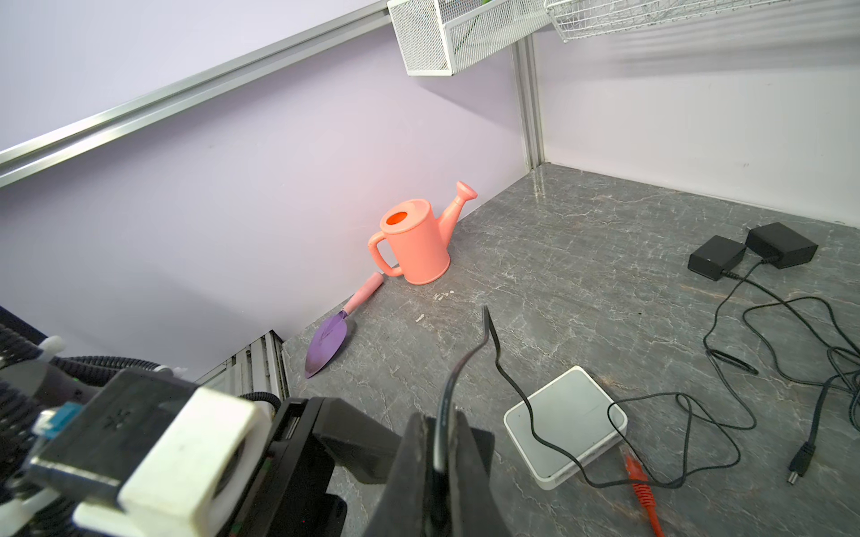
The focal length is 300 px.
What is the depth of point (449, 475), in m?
0.072
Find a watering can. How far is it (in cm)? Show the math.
Location: (416, 233)
Endpoints: (386, 213), (450, 238)
Size in the image = √((450 - 386)² + (238 - 213)²) = 69 px
Physical size ≈ 12.4 cm
Depth = focal length · physical size / size in the image = 300 · 12.4 / 69 = 53.9 cm
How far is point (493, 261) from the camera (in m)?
0.544
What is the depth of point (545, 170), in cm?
71.8
